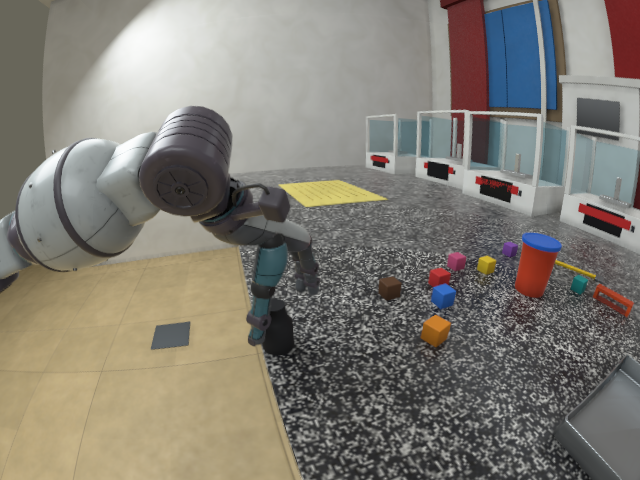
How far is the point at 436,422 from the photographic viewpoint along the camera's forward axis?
0.902ft

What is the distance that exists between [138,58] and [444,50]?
3458 millimetres

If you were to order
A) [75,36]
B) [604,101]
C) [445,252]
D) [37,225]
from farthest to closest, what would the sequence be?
[75,36], [604,101], [445,252], [37,225]

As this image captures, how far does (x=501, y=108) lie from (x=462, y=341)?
2837 millimetres

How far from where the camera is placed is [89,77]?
194.7 centimetres

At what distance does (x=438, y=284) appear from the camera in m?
0.555

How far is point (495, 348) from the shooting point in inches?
14.94

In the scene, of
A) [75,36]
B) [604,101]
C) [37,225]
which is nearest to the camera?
[37,225]

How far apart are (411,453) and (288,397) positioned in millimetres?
165

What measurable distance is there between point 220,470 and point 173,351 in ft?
2.837

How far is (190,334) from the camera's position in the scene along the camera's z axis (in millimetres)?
1688

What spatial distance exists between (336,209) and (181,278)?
1.873 metres

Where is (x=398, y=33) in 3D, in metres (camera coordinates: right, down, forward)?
(0.959, -2.523, 2.824)

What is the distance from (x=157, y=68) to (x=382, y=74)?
247.1 centimetres

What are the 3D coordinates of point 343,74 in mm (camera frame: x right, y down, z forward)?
(259, -1824, 2830)

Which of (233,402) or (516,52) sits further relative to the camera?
(516,52)

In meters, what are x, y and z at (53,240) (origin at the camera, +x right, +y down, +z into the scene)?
(-0.263, 0.000, 0.200)

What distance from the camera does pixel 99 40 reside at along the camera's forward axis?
183.6 cm

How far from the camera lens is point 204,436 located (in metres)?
1.005

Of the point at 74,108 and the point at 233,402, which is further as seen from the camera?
the point at 74,108

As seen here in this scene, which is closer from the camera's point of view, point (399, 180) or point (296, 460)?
point (296, 460)

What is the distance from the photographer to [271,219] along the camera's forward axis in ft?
0.740

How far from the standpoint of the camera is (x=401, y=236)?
86.2cm
